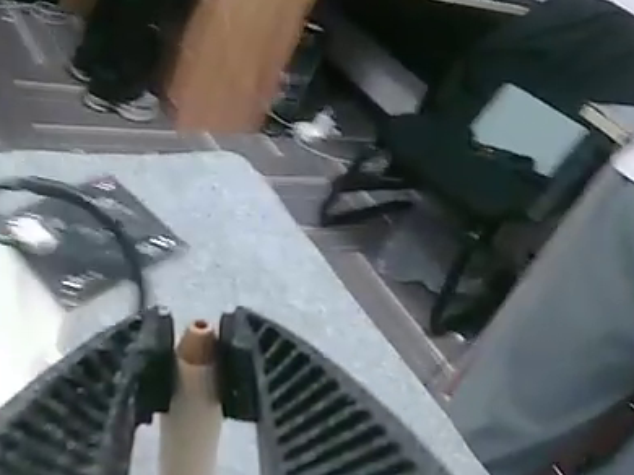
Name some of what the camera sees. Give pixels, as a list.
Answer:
- pencil (184,464)

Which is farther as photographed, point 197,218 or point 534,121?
point 534,121

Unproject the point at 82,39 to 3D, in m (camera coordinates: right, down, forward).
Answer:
(-0.633, -0.534, 1.918)

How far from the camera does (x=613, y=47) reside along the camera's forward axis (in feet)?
5.060

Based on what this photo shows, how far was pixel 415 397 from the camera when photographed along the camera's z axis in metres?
0.637

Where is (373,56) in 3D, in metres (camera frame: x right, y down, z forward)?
(0.172, -0.558, 2.272)

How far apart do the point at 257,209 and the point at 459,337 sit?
3.527 feet

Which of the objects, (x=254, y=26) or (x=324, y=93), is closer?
(x=254, y=26)

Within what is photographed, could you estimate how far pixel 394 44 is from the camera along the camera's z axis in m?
2.178

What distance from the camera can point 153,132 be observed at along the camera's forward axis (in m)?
1.865

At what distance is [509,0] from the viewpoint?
184.3 centimetres

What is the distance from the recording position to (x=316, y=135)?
2177 mm

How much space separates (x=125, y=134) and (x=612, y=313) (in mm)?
1316

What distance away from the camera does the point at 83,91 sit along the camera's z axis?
185.8 cm

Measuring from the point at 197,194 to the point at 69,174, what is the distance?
12.6cm

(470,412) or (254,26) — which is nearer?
(470,412)

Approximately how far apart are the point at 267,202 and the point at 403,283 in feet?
3.540

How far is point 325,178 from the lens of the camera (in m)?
2.027
